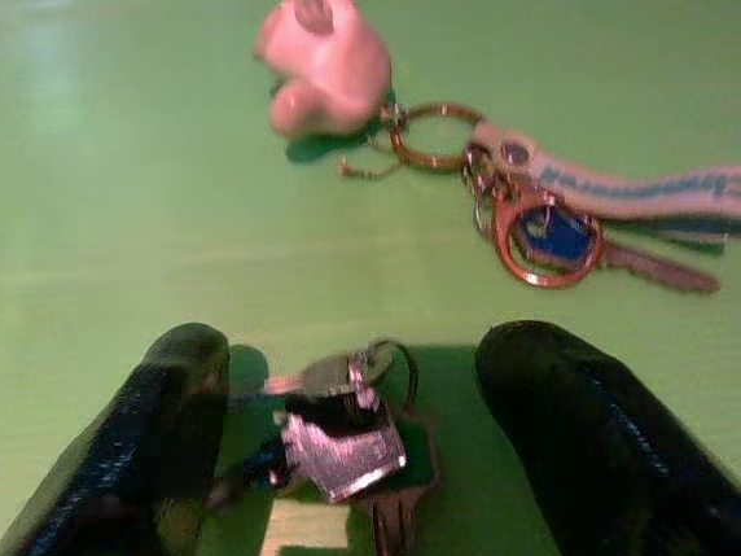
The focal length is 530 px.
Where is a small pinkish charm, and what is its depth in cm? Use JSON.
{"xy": [330, 57], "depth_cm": 12.5}
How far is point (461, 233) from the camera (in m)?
0.129
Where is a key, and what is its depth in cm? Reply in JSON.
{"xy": [391, 502], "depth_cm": 9.6}
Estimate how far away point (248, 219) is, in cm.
13.3
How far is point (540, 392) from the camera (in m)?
0.084
